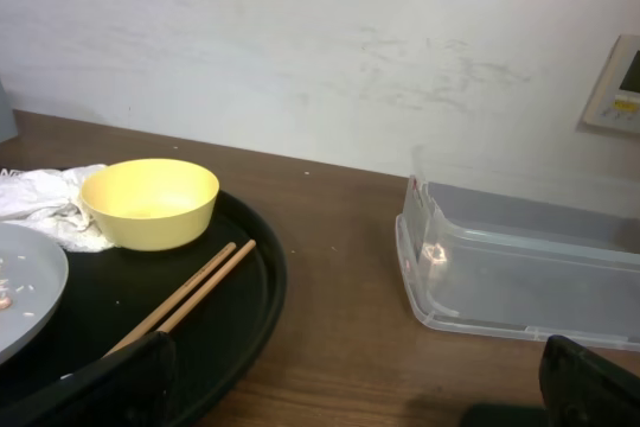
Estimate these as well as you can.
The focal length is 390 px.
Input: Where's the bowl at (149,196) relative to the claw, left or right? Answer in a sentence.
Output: I'm going with left.
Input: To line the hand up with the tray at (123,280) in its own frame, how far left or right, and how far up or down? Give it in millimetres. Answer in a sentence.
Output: To line the gripper up with the tray at (123,280) in its own frame, it should move 197 millimetres to the left and 116 millimetres down.
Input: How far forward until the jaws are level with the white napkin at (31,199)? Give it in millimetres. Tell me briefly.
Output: 239 millimetres ahead.
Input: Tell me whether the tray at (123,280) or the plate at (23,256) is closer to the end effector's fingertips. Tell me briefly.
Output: The tray.
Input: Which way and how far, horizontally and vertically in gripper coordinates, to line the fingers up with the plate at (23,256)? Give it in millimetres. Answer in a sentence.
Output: In the tool frame, pointing the fingers straight at the plate at (23,256) calls for a shift of 279 millimetres to the left and 94 millimetres down.
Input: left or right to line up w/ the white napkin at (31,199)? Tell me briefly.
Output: left
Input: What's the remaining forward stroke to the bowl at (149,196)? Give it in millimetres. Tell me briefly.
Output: Something like 307 millimetres.
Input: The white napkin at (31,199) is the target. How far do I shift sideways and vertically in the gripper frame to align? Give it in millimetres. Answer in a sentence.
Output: Go 291 millimetres to the left and 60 millimetres down.
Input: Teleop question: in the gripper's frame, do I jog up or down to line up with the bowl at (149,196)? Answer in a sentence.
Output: To aim directly at the bowl at (149,196), the end effector must shift, in its own frame, down.
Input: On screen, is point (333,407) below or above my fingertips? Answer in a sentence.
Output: In the photo, point (333,407) is below the fingertips.
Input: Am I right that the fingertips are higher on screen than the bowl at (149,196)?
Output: No.
